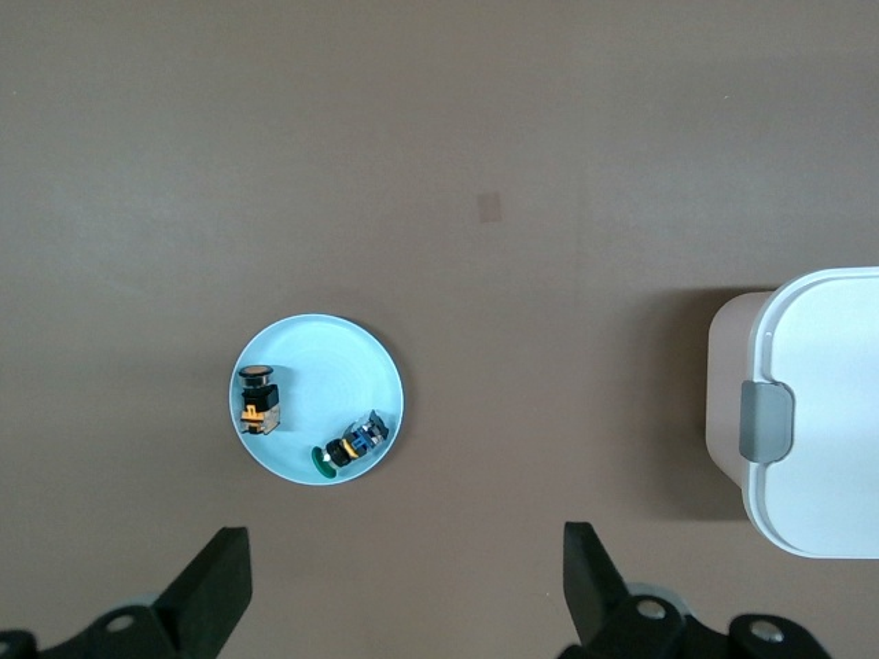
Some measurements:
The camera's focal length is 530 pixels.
[request] The blue plate at 294,352 is the target. How far do I shift sideways and vertically to align?
[reply] Left by 15.0 centimetres, then up by 0.8 centimetres.
[request] How far in front of the end effector tip, along its axis, is the blue plate at 294,352?
[reply] 40.9 centimetres.
